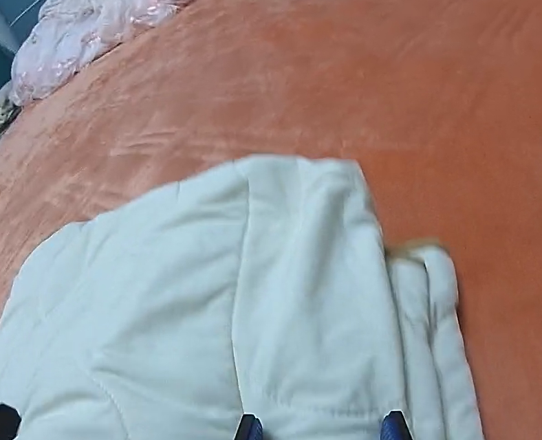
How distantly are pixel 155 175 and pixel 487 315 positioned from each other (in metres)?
0.328

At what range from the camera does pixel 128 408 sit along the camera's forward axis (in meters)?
0.129

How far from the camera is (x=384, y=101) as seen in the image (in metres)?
0.332

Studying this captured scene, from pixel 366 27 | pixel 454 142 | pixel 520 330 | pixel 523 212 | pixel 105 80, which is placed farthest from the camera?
pixel 105 80

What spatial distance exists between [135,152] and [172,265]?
0.349m

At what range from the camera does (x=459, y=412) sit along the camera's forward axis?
0.122 metres

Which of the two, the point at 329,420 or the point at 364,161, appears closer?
the point at 329,420

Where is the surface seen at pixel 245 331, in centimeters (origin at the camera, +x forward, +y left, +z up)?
(13.8, 0.9, -3.6)

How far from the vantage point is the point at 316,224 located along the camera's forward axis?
6.27 inches

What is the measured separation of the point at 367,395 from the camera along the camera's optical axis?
11.4 cm

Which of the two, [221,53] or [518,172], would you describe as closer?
[518,172]

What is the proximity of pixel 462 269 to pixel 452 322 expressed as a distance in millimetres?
53

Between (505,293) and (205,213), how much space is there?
0.459 ft

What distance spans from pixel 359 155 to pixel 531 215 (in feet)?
0.414

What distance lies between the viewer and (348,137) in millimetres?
313

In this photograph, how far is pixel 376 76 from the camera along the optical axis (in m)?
0.368

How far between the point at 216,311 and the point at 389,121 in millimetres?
221

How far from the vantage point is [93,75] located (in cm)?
104.1

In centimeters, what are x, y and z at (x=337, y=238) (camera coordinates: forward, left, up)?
(15.8, -2.5, -0.7)

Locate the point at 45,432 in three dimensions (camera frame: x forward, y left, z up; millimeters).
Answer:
(137, 93, -77)

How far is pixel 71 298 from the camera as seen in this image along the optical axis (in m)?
0.193

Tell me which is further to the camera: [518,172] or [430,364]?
[518,172]

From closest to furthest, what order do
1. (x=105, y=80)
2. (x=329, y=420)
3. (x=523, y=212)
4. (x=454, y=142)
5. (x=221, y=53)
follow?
(x=329, y=420), (x=523, y=212), (x=454, y=142), (x=221, y=53), (x=105, y=80)
